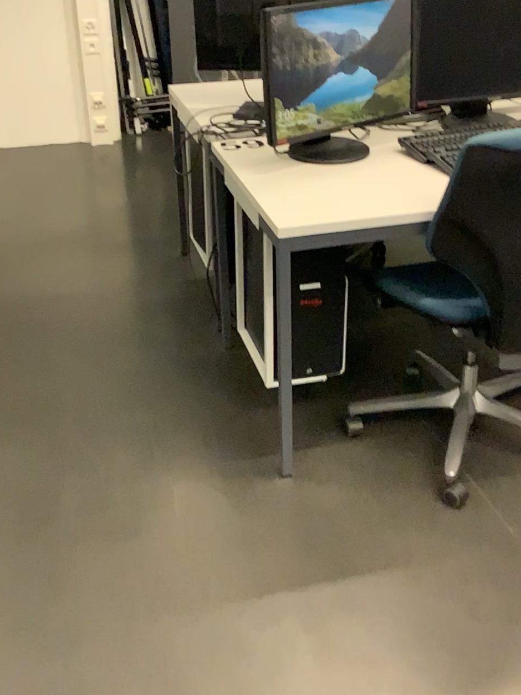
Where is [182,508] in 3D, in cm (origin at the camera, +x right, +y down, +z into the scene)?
(-20, 41, 234)

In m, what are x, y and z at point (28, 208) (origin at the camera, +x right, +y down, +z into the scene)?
(-1.15, -0.69, 4.37)

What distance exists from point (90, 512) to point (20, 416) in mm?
537

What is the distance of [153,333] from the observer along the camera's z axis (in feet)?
10.4

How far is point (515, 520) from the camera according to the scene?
2266 millimetres

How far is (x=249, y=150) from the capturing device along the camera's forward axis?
2.67 metres

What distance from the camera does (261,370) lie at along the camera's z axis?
273 cm

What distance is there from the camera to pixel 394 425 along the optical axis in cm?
266

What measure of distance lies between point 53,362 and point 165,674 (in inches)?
54.7

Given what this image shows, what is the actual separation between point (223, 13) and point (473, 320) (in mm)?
1440

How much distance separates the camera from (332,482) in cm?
241

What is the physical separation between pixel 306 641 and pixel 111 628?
0.43m

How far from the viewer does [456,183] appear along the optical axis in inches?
80.5

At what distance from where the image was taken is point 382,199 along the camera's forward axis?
7.31ft

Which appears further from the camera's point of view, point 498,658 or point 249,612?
point 249,612

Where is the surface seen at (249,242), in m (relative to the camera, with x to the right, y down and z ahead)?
(-0.03, -0.31, 2.61)

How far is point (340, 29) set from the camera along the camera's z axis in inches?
97.2

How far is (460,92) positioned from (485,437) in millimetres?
1071

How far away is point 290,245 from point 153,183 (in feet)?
8.71
